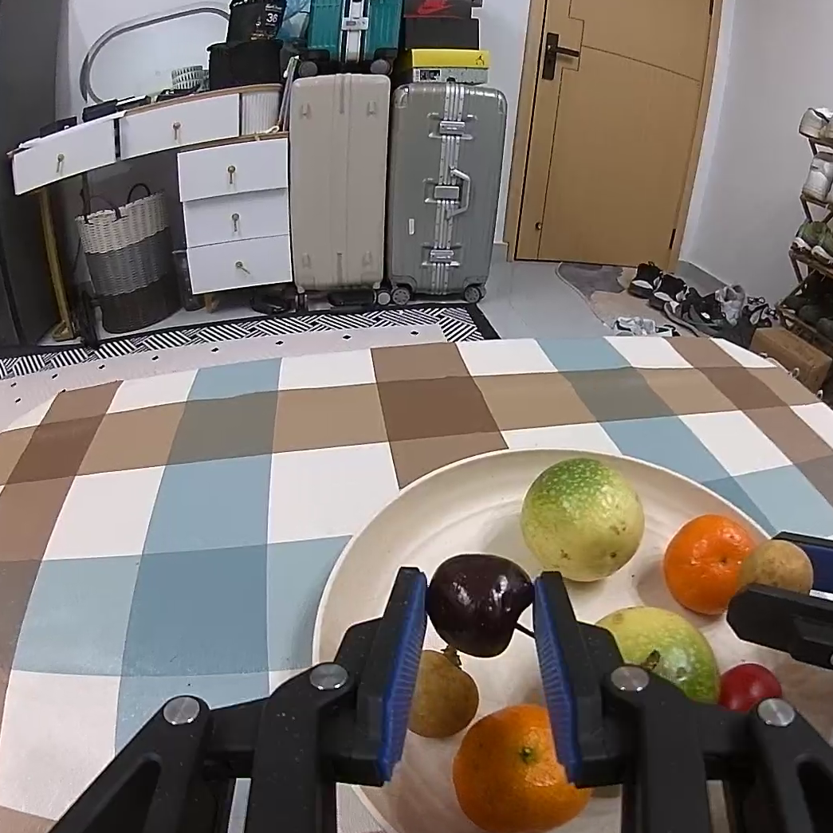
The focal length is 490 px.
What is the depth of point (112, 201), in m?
1.355
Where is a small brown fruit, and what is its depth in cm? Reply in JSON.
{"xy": [445, 696], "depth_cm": 15.7}
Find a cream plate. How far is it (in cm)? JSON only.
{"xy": [463, 508], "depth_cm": 24.2}
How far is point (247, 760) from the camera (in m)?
0.061
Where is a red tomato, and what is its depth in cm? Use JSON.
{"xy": [747, 681], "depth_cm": 15.5}
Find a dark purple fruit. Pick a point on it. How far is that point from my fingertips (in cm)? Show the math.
Where the fingertips would meet: pixel (477, 585), depth ≈ 13.1 cm
Dark purple fruit: pixel (477, 595), depth ≈ 12.1 cm
Ahead = object depth - fingertip depth = 12.1 - 13.1 = -1.0 cm
Right of the fingertips ≈ 0.0 cm
Down from the fingertips ≈ 0.0 cm
Distance = √(ahead² + right² + down²) = √((-1.0)² + 0.0² + 0.0²) = 1.0 cm
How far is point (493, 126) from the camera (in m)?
1.317
